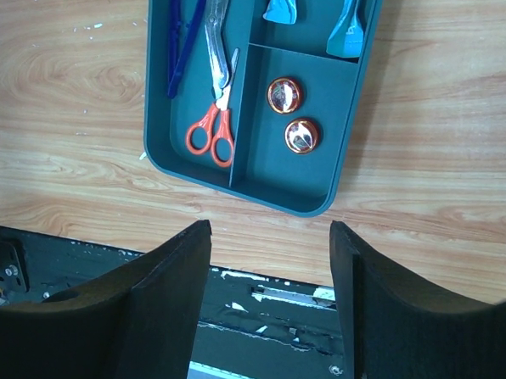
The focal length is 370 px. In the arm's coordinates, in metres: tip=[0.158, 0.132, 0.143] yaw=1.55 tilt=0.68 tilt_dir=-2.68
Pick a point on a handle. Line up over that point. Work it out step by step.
Handle: pixel (222, 135)
Where the gripper would land: (330, 171)
Gap right in the image ≈ -0.092 m
Gap up in the image ≈ 0.017 m
Image right, in the arm's axes = (cos(yaw), sin(yaw)) = (cos(1.55), sin(1.55)) = (0.021, 1.000)
Image up, in the arm's axes = (-sin(yaw), cos(yaw)) = (-1.000, 0.021)
Move = gap right · image right + gap up · image up = -0.092 · (0.021, 1.000) + 0.017 · (-1.000, 0.021) = (-0.019, -0.092) m
Target = tip + move = (0.158, 0.132) + (-0.019, -0.092) = (0.139, 0.040) m
Distance to move = √((-0.019)² + (-0.092)²) = 0.094 m
Lined up before moving (within 0.02 m)? 0.094 ≥ 0.02, so no
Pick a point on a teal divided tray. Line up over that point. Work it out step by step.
Teal divided tray: pixel (285, 180)
Where the gripper would land: (330, 171)
Gap right in the image ≈ -0.042 m
Gap up in the image ≈ -0.016 m
Image right, in the arm's axes = (cos(yaw), sin(yaw)) = (cos(1.55), sin(1.55)) = (0.021, 1.000)
Image up, in the arm's axes = (-sin(yaw), cos(yaw)) = (-1.000, 0.021)
Move = gap right · image right + gap up · image up = -0.042 · (0.021, 1.000) + (-0.016) · (-1.000, 0.021) = (0.015, -0.042) m
Target = tip + move = (0.158, 0.132) + (0.015, -0.042) = (0.173, 0.090) m
Distance to move = √(0.015² + (-0.042)²) = 0.045 m
Lined up before moving (within 0.02 m)? 0.045 ≥ 0.02, so no
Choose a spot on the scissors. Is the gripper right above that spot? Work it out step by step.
Scissors: pixel (218, 109)
Where the gripper would land: (330, 171)
Gap right in the image ≈ -0.096 m
Gap up in the image ≈ 0.036 m
Image right, in the arm's axes = (cos(yaw), sin(yaw)) = (cos(1.55), sin(1.55)) = (0.021, 1.000)
Image up, in the arm's axes = (-sin(yaw), cos(yaw)) = (-1.000, 0.021)
Move = gap right · image right + gap up · image up = -0.096 · (0.021, 1.000) + 0.036 · (-1.000, 0.021) = (-0.038, -0.095) m
Target = tip + move = (0.158, 0.132) + (-0.038, -0.095) = (0.120, 0.037) m
Distance to move = √((-0.038)² + (-0.095)²) = 0.102 m
Lined up (within 0.02 m)? 0.102 ≥ 0.02, so no
